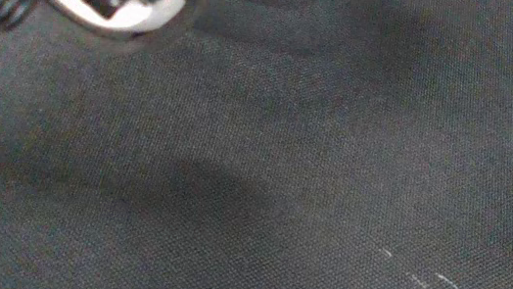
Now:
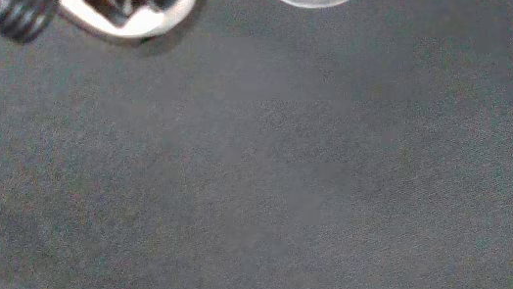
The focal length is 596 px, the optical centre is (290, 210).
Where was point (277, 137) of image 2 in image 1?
out of view
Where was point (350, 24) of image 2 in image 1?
out of view
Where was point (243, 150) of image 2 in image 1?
out of view
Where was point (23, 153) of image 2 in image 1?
out of view
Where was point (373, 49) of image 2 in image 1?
out of view
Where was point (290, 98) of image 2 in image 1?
out of view
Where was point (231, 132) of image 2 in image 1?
out of view
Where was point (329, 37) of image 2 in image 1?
out of view
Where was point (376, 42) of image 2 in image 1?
out of view
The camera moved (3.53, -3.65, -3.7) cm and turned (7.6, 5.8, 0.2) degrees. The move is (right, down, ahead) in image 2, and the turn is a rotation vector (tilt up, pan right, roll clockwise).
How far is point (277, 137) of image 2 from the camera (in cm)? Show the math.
Same point in image 1: out of view, so can't triangulate
Depth by eye ≈ 24.0 cm
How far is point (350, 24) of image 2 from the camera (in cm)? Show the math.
Same point in image 1: out of view, so can't triangulate
Depth by eye ≈ 28.7 cm
